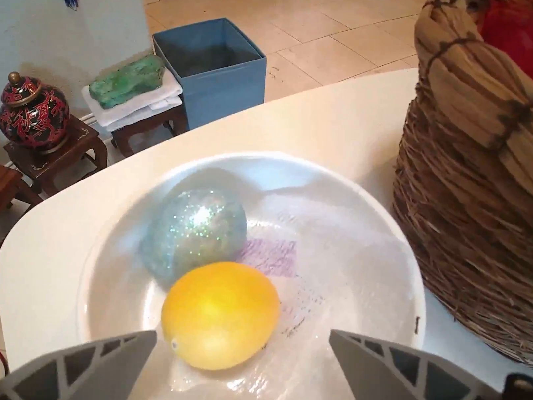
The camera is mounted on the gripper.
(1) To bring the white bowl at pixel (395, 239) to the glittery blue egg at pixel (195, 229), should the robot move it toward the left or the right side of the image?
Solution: left
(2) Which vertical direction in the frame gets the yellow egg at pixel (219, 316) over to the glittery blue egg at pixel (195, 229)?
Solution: up
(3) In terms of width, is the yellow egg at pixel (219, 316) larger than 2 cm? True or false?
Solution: true
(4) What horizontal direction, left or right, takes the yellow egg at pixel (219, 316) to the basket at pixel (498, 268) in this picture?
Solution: right
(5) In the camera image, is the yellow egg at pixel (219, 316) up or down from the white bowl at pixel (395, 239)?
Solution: down
